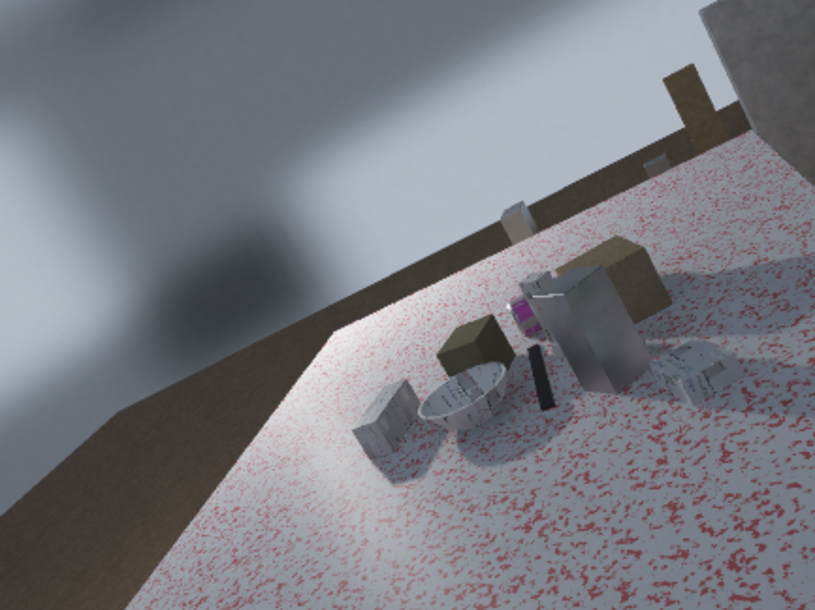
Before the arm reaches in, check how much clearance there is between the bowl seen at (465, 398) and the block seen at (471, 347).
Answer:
1.4 centimeters
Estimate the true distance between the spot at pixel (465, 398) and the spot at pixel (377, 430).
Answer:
11.2 centimeters
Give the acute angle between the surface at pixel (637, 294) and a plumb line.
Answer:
0 deg
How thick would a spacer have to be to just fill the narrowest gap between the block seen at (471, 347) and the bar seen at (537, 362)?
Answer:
1.9 centimeters
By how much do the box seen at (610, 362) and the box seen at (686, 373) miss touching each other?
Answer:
4.1 centimeters
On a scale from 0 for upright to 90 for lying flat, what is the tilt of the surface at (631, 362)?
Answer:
0 deg
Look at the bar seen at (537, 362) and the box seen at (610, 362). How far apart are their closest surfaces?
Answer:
3.3 centimeters
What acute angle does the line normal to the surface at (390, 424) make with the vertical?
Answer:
90 deg
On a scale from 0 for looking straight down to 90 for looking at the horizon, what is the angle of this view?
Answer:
78 deg
